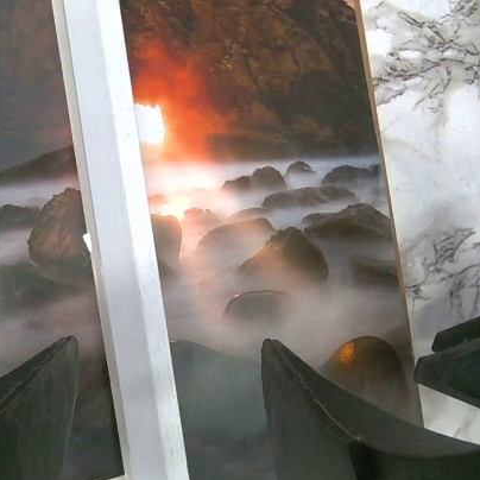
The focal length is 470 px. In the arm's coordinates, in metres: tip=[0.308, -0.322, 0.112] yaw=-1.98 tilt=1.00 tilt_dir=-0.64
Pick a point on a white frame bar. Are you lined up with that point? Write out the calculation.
White frame bar: at (89, 24)
Where the gripper would land, going straight down: (117, 342)
Gap right in the picture ≈ -0.018 m
Gap up in the picture ≈ 0.162 m
Picture right, in the arm's axes = (cos(yaw), sin(yaw)) = (cos(-1.98), sin(-1.98)) = (-0.398, -0.917)
Picture up, in the arm's axes = (-sin(yaw), cos(yaw)) = (0.917, -0.398)
Move = gap right × picture right + gap up × picture up = -0.018 × (-0.398, -0.917) + 0.162 × (0.917, -0.398) = (0.156, -0.048) m
New position = tip + move = (0.308, -0.322) + (0.156, -0.048) = (0.464, -0.370) m
Length of the move = √(0.156² + (-0.048)²) = 0.163 m
Lined up (within 0.02 m)? 0.163 ≥ 0.02, so no
